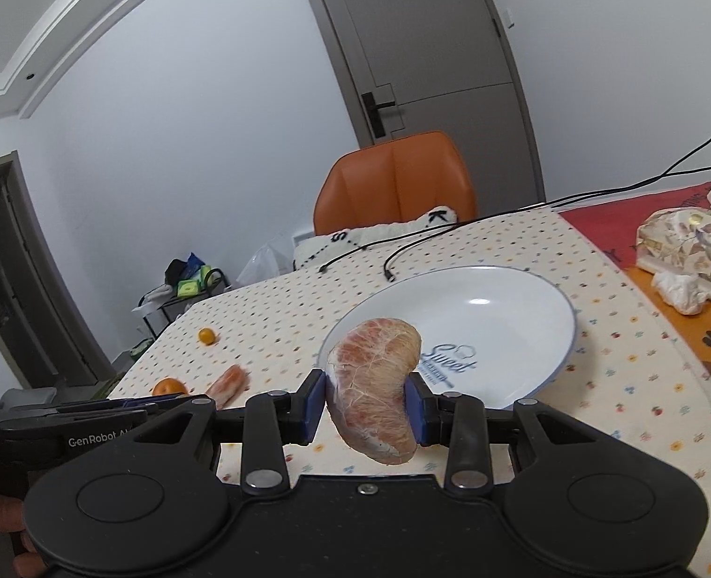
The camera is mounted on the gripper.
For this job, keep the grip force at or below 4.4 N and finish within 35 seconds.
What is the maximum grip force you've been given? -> The maximum grip force is 4.4 N.
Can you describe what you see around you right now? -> I'm holding a peeled piece of citrus fruit in my gripper above a table with a small-patterned cloth, and a white plate with a blue rim is just beyond it. A few other pieces of fruit lie on the left side of the table, and black cables run across its far side. Behind the table are an orange-brown chair, pale walls and a grey door.
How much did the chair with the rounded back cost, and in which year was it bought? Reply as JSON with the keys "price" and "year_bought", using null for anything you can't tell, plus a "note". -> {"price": null, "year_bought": null, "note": "I can't tell the chair's price or purchase year from a photo."}
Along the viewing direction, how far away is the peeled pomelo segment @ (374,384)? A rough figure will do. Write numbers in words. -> Thirteen centimetres.
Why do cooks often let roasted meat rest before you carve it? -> Resting lets the juices settle back through the meat, so less runs out when it's cut.
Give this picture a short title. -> Fruit in the Gripper
